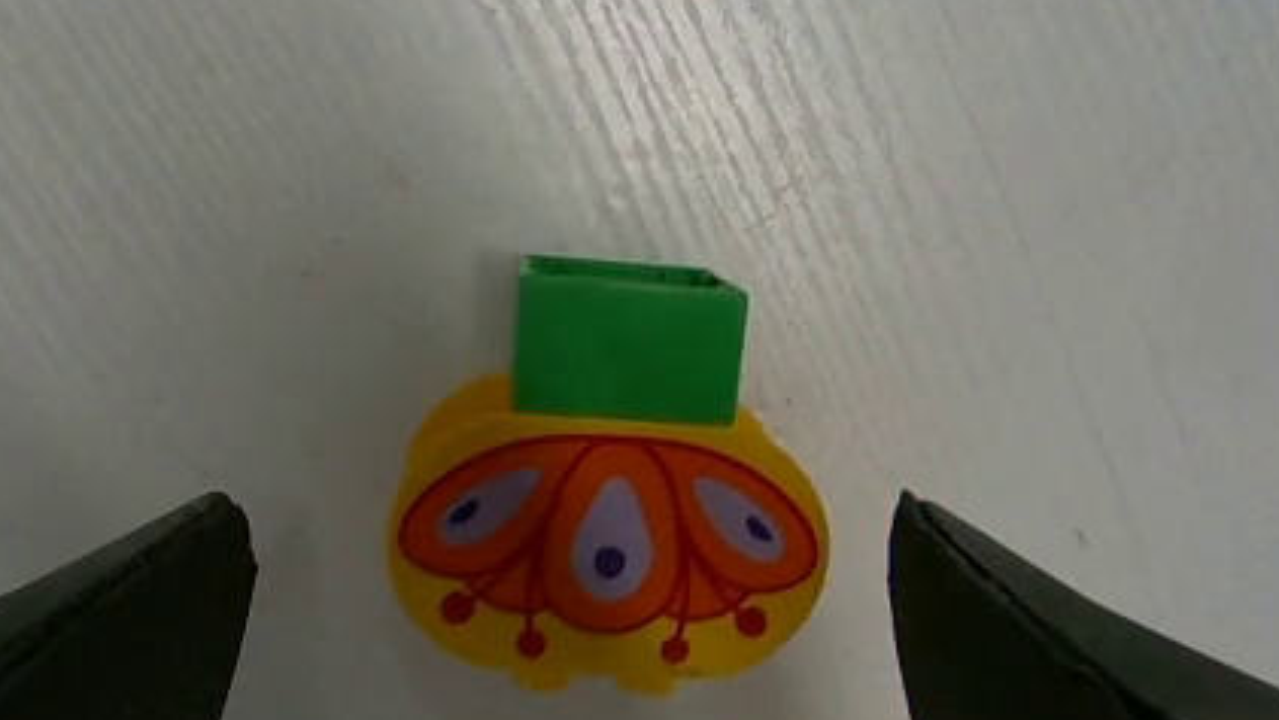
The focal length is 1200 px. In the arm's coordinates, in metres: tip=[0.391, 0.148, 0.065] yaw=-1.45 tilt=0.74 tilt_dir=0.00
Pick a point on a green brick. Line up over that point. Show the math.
Green brick: at (621, 341)
Going straight down, the gripper lands at: (557, 490)
Error right in the image ≈ 0.009 m
Error up in the image ≈ 0.021 m
Image right, in the arm's axes = (cos(yaw), sin(yaw)) = (cos(-1.45), sin(-1.45)) = (0.121, -0.993)
Image up, in the arm's axes = (-sin(yaw), cos(yaw)) = (0.993, 0.121)
Move = error right × image right + error up × image up = 0.009 × (0.121, -0.993) + 0.021 × (0.993, 0.121) = (0.022, -0.006) m
Goal = tip + move = (0.391, 0.148) + (0.022, -0.006) = (0.413, 0.142) m
Length of the move = √(0.022² + (-0.006)²) = 0.023 m
Lined up before the move (within 0.02 m)? 0.023 ≥ 0.02, so no
